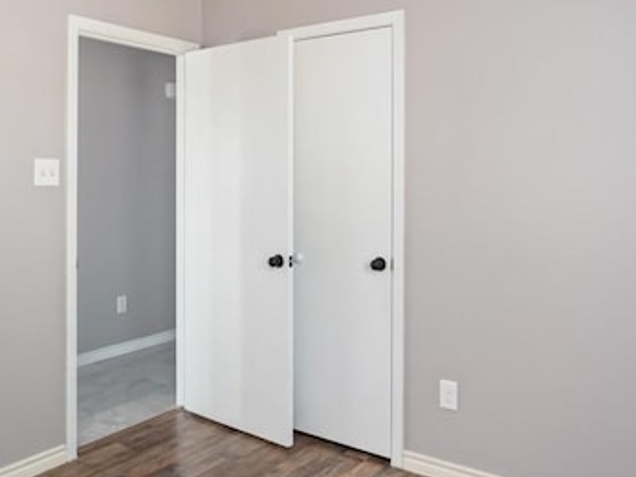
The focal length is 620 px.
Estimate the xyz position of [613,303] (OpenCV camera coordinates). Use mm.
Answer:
(1105, 236, 2477)

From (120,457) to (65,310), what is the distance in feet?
2.47

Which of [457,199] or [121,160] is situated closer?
[457,199]

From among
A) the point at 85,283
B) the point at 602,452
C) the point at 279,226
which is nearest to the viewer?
the point at 602,452

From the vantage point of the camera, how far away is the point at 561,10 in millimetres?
2469

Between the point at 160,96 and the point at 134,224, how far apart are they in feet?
3.35

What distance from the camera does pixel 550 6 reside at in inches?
98.0

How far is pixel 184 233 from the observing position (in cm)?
351

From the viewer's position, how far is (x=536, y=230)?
2.60 metres

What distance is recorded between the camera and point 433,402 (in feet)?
9.50

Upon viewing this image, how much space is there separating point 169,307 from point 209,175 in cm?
194

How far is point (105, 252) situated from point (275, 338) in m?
1.90

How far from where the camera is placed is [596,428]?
255 cm

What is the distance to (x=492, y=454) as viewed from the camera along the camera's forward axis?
2.78 m

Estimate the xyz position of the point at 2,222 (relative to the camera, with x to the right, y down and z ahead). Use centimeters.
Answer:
(-136, -7, 258)

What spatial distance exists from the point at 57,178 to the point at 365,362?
66.6 inches

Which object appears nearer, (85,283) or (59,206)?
(59,206)

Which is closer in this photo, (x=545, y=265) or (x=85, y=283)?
(x=545, y=265)

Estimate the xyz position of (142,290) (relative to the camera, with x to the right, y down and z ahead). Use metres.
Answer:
(-1.36, 0.39, 4.72)

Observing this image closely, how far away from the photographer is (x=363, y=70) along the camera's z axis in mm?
2934

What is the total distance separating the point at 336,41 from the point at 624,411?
199 centimetres

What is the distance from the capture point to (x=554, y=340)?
2600 mm

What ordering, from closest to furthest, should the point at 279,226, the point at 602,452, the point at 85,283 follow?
the point at 602,452 → the point at 279,226 → the point at 85,283
